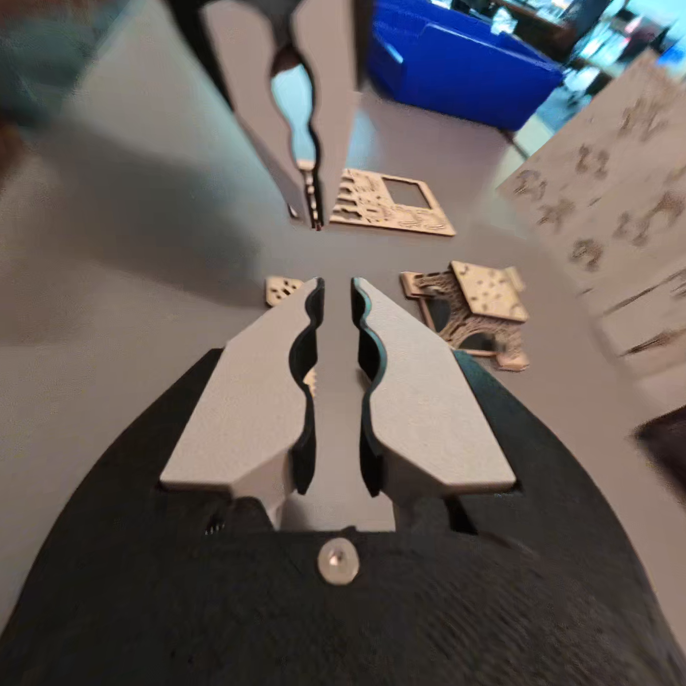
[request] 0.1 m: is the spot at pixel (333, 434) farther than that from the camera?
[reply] yep
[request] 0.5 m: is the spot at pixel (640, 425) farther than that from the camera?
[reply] nope
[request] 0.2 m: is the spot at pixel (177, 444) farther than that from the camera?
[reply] nope
